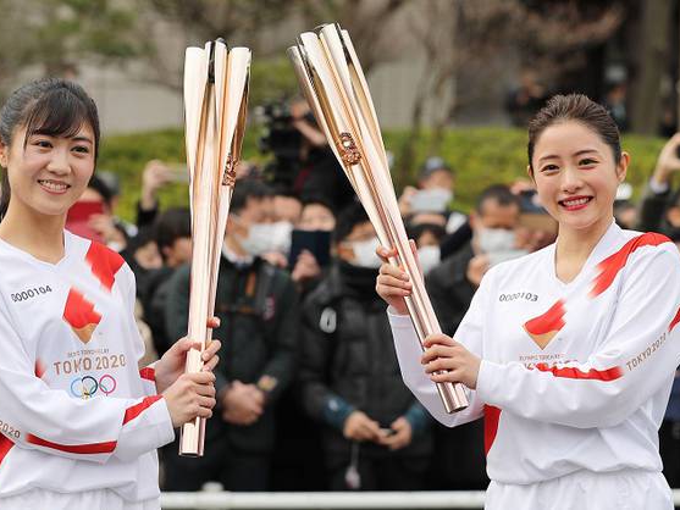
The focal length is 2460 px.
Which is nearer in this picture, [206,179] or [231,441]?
[206,179]

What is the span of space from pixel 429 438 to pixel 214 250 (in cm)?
408

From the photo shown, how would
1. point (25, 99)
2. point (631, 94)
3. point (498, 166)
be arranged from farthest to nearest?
point (631, 94) > point (498, 166) > point (25, 99)

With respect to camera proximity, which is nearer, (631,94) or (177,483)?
(177,483)

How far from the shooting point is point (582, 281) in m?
5.25

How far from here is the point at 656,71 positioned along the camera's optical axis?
26.5m

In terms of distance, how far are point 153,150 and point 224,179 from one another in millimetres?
18149

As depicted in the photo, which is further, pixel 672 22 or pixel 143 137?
pixel 672 22

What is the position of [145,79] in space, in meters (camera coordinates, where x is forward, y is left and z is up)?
(22.03, 1.74, 1.57)

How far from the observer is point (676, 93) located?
91.9 feet

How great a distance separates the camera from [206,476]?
9.30 metres

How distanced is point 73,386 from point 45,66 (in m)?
17.0

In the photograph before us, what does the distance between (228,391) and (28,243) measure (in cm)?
410

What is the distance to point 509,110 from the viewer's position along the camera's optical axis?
2070 centimetres

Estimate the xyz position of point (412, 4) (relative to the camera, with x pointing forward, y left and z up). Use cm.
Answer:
(2443, -71, 249)

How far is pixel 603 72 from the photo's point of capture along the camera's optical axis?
29.4m

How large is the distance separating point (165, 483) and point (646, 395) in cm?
461

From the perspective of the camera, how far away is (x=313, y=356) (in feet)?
30.9

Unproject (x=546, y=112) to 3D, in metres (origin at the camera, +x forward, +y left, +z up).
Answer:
(5.27, -0.44, 0.30)

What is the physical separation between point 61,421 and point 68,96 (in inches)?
26.6

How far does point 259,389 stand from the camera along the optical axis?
362 inches

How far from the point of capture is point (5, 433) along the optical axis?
4880 millimetres

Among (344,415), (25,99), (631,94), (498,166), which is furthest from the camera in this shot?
(631,94)
